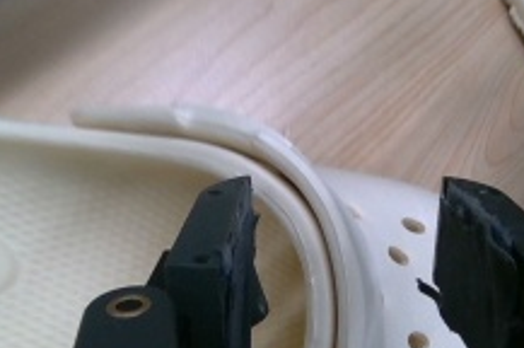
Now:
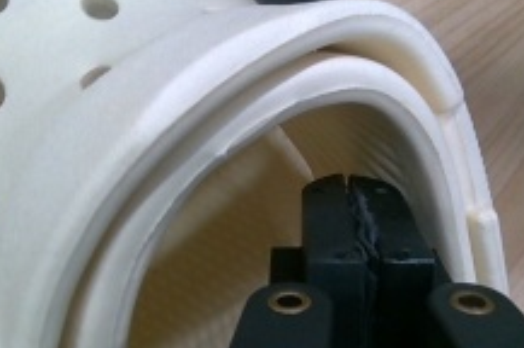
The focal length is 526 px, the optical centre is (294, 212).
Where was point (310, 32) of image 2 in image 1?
moved
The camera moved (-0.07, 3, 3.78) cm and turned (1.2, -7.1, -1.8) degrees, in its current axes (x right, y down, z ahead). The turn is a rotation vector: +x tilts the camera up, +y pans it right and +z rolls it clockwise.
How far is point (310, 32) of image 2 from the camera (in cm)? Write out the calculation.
Match in image 1: it moved, so can't triangulate
Depth by eye ≈ 6.6 cm
